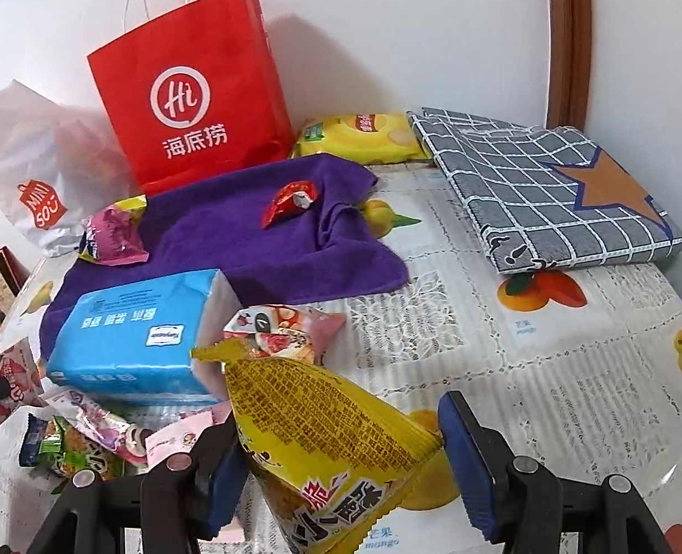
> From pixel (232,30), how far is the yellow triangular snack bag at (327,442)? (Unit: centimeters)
40.5 cm
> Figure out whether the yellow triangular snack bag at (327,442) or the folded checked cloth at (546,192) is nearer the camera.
the yellow triangular snack bag
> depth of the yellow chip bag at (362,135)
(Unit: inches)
17.0 in
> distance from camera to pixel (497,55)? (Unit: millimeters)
428 mm
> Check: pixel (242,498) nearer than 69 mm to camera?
no
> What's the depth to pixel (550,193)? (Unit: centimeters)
31.5 cm
